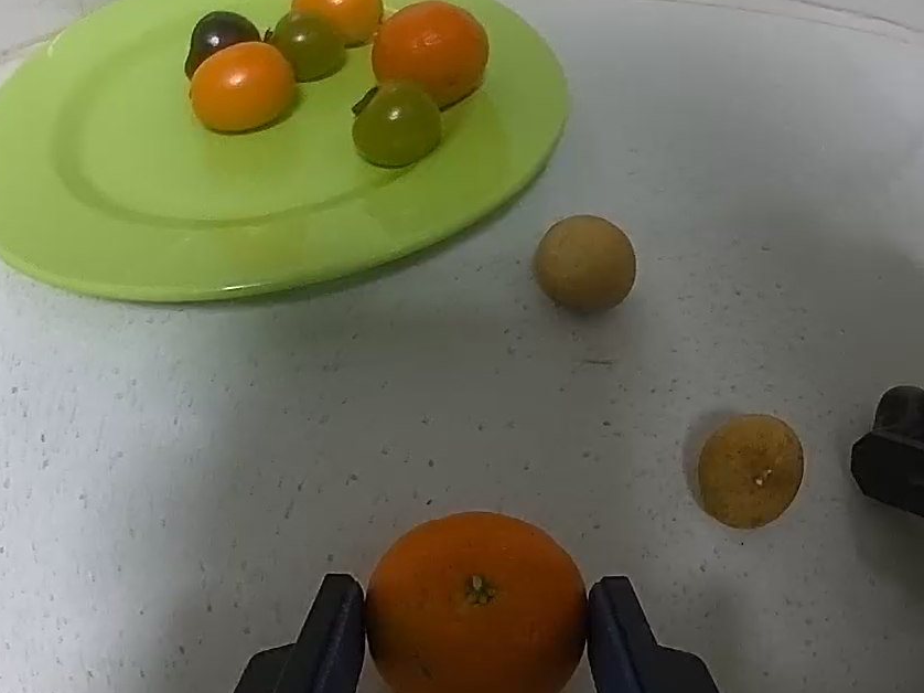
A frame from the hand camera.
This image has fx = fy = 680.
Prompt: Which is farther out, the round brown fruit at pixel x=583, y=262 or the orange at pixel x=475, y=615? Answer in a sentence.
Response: My answer is the round brown fruit.

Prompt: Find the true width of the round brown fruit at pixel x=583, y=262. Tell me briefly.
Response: Roughly 2.8 cm.

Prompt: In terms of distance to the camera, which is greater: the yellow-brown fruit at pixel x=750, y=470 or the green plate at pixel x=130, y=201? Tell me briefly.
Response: Probably the green plate.

